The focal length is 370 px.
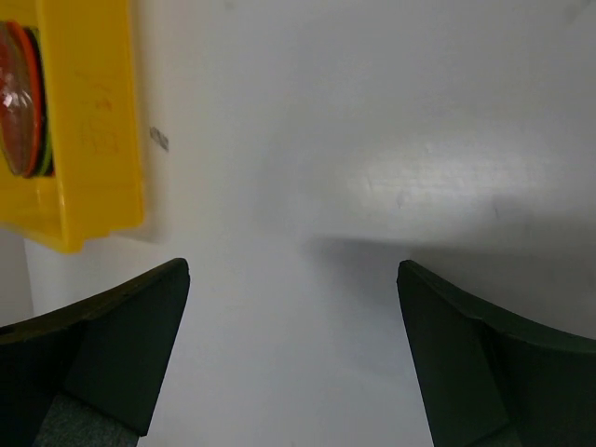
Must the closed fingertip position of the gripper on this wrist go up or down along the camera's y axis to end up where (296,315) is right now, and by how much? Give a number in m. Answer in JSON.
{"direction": "down", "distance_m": 0.031}

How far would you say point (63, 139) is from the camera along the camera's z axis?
0.831ft

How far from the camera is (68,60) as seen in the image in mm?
253

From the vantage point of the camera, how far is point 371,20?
0.15 metres

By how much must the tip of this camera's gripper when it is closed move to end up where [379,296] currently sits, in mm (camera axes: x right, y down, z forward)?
(38, 14, 11)

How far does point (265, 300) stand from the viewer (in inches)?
8.33

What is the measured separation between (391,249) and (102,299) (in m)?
0.11

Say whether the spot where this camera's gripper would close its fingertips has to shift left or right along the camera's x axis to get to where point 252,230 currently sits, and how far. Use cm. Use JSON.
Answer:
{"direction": "left", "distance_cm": 2.5}

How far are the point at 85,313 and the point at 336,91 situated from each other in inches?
5.10

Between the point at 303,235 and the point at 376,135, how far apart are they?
63mm

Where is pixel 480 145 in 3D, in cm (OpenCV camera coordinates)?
(6.0, -2.6, 12.6)

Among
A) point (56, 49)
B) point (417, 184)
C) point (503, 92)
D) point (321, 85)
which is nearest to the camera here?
point (503, 92)

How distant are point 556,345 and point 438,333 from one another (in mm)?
42

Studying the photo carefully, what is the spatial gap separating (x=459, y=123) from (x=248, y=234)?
0.431 feet

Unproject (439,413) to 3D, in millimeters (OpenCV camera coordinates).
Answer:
(38, 55, 103)

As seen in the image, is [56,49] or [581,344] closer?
[581,344]

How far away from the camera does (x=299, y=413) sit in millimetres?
203

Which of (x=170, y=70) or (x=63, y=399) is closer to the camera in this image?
(x=63, y=399)

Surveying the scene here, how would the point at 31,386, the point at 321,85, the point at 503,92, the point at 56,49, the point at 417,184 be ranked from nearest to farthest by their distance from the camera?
the point at 31,386 → the point at 503,92 → the point at 417,184 → the point at 321,85 → the point at 56,49

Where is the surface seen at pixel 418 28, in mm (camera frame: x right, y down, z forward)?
(42, -72, 136)

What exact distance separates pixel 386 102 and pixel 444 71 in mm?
25

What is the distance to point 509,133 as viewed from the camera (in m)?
0.12

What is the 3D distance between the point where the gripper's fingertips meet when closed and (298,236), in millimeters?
42

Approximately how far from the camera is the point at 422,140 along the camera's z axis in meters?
0.14

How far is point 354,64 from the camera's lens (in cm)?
15.6

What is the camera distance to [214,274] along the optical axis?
24.4 centimetres

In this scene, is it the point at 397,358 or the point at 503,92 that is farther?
the point at 397,358
